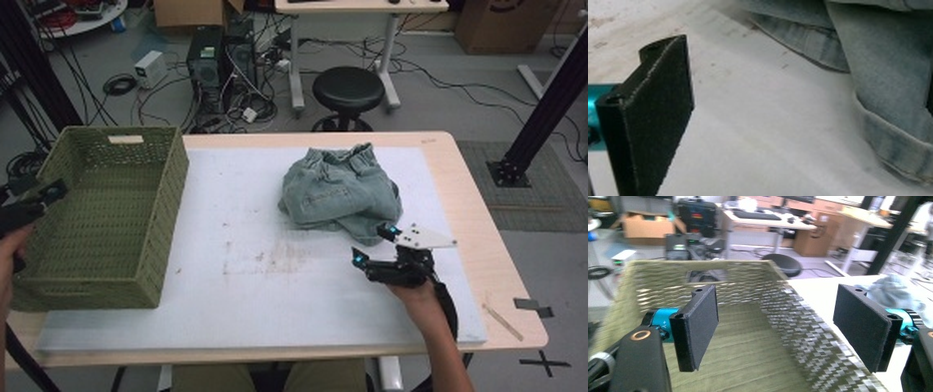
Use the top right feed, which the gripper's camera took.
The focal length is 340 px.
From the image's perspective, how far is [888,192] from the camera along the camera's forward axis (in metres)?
0.149

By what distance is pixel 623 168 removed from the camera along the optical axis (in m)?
0.080

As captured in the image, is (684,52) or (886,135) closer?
(684,52)

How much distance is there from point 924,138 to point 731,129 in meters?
0.093

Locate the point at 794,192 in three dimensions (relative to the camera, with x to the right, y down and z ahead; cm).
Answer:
(1.5, 4.1, 15.2)

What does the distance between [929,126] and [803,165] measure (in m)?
0.061

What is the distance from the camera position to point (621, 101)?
7.7 cm

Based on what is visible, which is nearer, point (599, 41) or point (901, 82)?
point (901, 82)

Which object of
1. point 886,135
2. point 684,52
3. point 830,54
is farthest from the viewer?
point 830,54

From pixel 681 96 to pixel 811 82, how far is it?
0.106m

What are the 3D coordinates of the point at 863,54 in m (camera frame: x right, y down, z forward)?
(0.052, -0.022, 0.167)

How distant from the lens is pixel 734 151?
0.556 feet

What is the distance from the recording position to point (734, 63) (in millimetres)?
213

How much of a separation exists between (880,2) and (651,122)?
0.121 m

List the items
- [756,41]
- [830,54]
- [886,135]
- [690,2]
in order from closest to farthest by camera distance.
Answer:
[886,135]
[830,54]
[756,41]
[690,2]

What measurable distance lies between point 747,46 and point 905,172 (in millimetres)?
127

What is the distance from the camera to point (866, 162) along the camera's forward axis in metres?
0.159

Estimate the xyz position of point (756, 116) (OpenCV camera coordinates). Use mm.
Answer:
(-2, 10, 183)

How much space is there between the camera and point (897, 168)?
143 mm

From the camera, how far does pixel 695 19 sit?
0.250 metres

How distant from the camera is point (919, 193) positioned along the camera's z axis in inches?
5.79

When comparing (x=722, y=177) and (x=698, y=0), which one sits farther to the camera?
(x=698, y=0)
